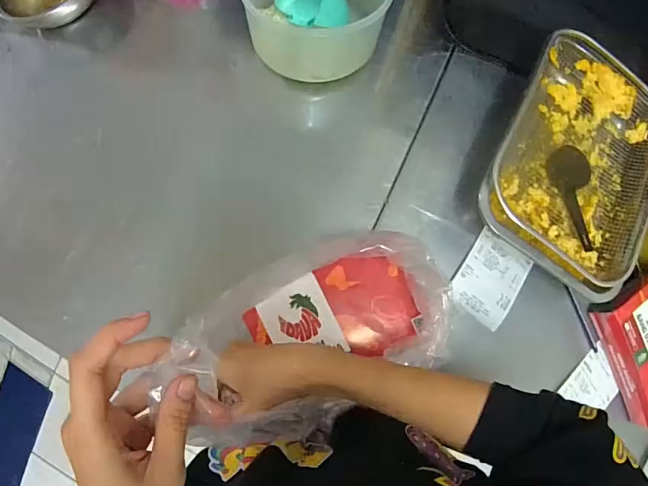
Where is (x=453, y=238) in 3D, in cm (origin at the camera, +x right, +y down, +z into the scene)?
(15.4, -0.8, 54.6)

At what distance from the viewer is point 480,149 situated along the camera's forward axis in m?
0.582

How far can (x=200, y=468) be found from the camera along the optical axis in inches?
15.99

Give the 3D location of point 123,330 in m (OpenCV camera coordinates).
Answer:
(-0.095, 0.040, 0.207)

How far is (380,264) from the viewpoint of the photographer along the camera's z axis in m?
0.462

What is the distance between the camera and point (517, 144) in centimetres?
51.8

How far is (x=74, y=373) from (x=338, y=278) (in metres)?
0.293

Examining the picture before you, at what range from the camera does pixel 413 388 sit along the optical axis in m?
0.336

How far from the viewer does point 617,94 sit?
52.2 centimetres

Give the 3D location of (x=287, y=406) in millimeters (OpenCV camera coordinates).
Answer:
(-27, 125, 346)

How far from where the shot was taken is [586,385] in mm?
512

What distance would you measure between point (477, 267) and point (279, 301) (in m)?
0.231

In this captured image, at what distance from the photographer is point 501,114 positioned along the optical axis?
60.2cm

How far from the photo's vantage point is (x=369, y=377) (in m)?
0.334

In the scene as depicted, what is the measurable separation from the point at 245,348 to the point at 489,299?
0.975 feet
